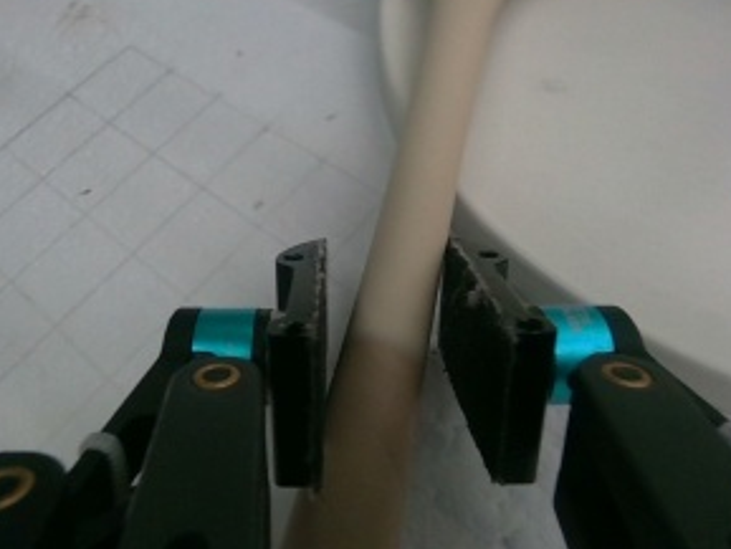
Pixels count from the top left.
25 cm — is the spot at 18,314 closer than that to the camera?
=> yes
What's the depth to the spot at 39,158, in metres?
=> 0.146
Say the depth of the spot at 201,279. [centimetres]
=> 12.5
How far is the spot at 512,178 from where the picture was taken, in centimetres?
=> 11.8
